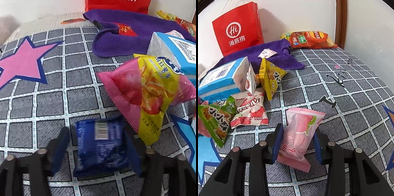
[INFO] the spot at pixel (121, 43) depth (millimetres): 174
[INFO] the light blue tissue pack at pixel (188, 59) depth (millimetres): 120
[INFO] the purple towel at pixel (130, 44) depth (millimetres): 179
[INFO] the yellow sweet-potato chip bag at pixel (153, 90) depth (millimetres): 99
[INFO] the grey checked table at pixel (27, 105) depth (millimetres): 132
